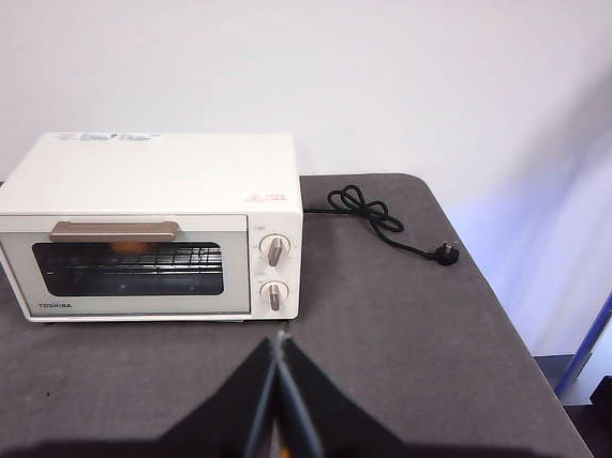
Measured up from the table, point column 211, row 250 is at 13.6 centimetres.
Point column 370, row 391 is 0.0 centimetres above the table.
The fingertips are 40.3 centimetres off the table.
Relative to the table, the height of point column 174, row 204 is 20.0 centimetres.
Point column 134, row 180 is 20.1 centimetres above the table.
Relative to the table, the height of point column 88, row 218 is 19.0 centimetres.
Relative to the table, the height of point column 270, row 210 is 20.2 centimetres.
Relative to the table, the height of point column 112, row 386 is 0.0 centimetres.
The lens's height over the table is 50.6 centimetres.
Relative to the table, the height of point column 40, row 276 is 9.8 centimetres.
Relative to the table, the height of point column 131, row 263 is 11.0 centimetres.
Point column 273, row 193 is 20.2 centimetres above the table.
